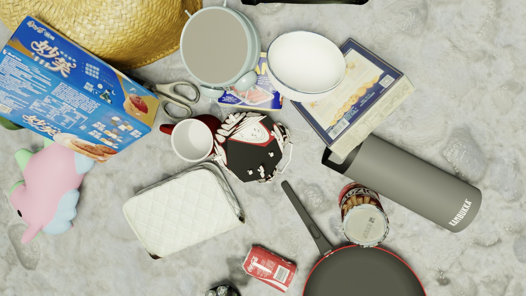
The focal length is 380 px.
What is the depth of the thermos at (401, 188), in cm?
61.6
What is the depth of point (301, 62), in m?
0.542
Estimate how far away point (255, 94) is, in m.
0.610
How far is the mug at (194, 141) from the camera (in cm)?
65.8
